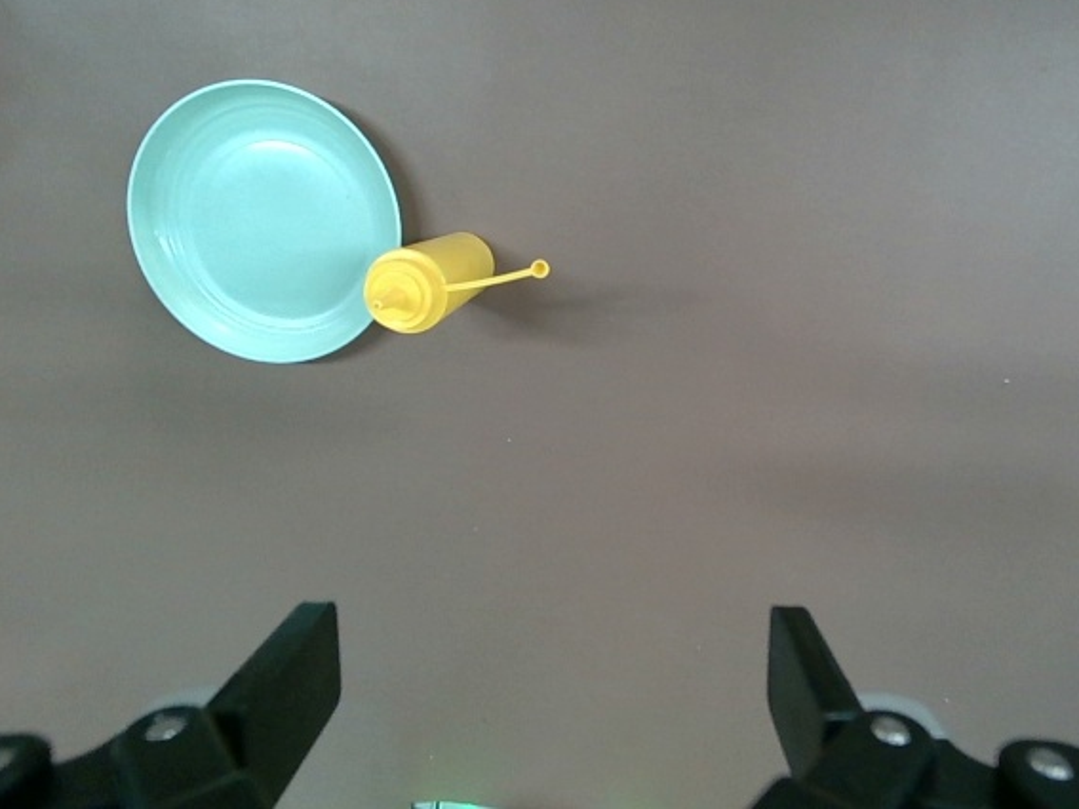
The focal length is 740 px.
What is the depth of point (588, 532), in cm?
59.3
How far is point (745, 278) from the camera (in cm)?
53.6
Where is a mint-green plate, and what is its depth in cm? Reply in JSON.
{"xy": [259, 195], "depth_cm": 53.4}
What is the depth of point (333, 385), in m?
0.573
